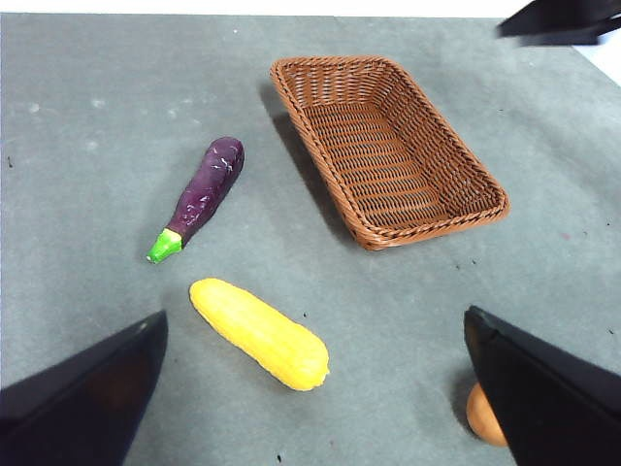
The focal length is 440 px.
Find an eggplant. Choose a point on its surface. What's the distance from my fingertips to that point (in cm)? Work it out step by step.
Where the fingertips would meet: at (317, 322), depth ≈ 13.3 cm
Eggplant: at (218, 170), depth ≈ 44.9 cm
Forward = object depth − fingertip depth = 44.9 − 13.3 = 31.6 cm
Right of the fingertips ≈ -10.1 cm
Down from the fingertips ≈ -9.2 cm
Total distance = √(forward² + right² + down²) = √(31.6² + (-10.1)² + (-9.2)²) = 34.4 cm
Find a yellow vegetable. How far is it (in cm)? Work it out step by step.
Location: (289, 351)
Edge pixels: (198, 280), (323, 378)
Span in the image = √((323 − 198)² + (378 − 280)²) = 159 px
Physical span ≈ 13.3 cm
Distance = focal length × physical span / span in the image = 440 × 13.3 / 159 = 36.8 cm
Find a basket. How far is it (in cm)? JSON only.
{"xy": [402, 177], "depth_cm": 55.5}
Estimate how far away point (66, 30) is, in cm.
58.6
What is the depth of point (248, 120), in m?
0.566
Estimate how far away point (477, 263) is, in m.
0.507
